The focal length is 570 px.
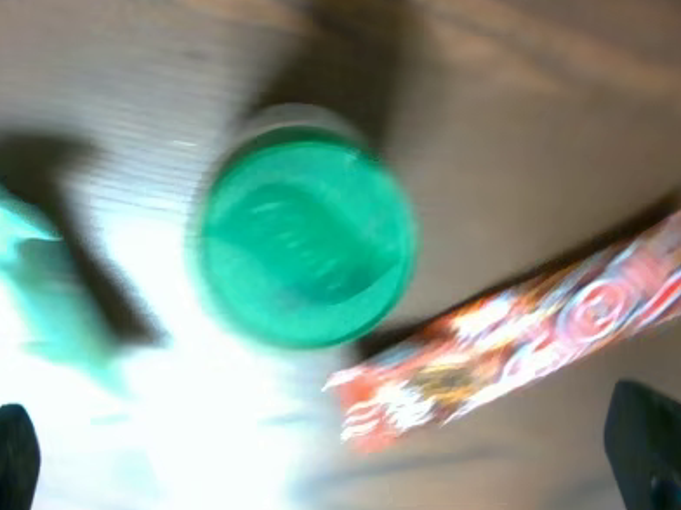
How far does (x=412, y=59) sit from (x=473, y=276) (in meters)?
0.103

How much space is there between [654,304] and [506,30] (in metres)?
0.135

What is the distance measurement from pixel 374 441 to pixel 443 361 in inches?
2.14

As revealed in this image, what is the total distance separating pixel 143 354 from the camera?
0.869 feet

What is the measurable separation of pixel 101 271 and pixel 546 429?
238 millimetres

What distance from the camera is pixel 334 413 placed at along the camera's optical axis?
28.8cm

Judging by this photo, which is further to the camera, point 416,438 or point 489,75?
point 416,438

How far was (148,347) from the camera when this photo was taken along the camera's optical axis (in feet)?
0.865

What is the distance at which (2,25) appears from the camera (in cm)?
20.6

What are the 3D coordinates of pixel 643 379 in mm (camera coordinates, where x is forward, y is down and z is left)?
(299, 63, -155)

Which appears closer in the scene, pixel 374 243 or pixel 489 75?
pixel 374 243

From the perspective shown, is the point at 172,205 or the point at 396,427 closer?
the point at 172,205

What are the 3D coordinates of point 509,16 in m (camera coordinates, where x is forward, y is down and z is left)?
(0.226, -0.096, -0.068)

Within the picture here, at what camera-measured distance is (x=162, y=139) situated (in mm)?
229

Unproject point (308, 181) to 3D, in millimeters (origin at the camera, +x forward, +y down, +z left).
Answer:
(149, -20, 9)

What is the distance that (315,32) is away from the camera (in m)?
0.220

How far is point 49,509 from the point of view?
29.3 centimetres

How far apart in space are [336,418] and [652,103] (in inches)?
8.10

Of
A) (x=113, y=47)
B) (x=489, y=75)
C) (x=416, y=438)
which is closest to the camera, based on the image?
(x=113, y=47)

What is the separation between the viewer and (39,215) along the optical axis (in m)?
0.235

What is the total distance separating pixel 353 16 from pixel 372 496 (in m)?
0.243

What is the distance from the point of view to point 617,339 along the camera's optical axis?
10.19 inches

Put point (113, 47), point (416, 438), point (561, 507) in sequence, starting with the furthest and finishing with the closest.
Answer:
point (561, 507)
point (416, 438)
point (113, 47)
